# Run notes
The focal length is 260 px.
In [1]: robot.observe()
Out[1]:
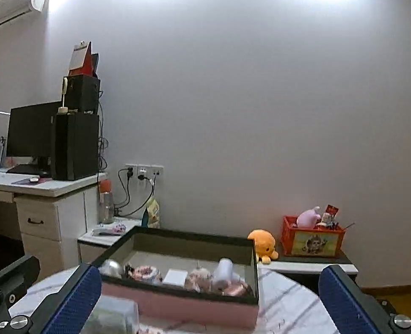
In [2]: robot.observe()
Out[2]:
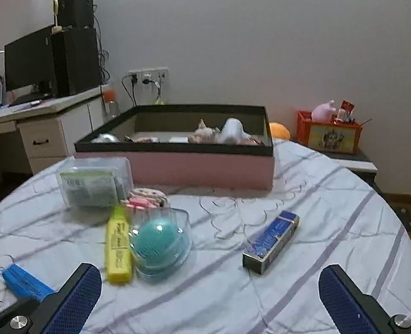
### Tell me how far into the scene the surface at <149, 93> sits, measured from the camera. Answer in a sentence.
It's 1.44 metres away.

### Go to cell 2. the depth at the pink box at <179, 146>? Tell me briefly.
0.31 metres or so.

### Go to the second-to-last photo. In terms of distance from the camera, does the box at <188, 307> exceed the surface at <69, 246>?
no

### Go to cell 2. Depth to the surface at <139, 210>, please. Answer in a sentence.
It's roughly 0.24 metres from the lens.

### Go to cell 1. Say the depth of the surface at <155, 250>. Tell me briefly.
Depth: 0.56 metres.

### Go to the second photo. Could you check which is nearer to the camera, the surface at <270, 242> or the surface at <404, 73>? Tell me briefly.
The surface at <270, 242>, by the look of it.

